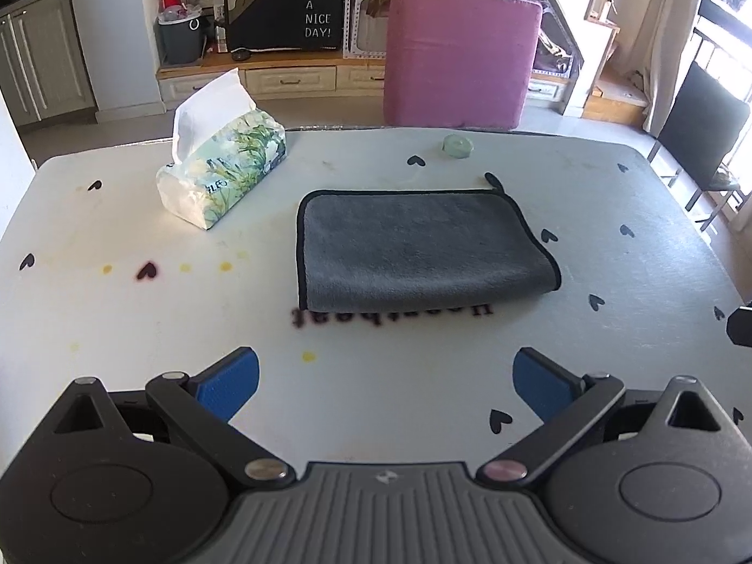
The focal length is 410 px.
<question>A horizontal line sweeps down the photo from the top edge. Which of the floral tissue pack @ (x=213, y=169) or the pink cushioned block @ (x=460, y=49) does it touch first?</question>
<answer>the pink cushioned block</answer>
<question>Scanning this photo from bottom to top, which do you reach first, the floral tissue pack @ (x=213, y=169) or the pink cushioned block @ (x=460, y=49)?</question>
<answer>the floral tissue pack</answer>
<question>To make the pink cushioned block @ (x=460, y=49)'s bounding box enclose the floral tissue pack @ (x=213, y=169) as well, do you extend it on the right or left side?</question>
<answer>left</answer>
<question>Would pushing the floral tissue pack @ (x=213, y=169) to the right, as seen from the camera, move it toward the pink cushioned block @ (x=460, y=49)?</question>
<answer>yes</answer>
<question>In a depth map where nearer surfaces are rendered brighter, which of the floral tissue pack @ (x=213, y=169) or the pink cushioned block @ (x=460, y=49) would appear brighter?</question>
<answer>the floral tissue pack</answer>
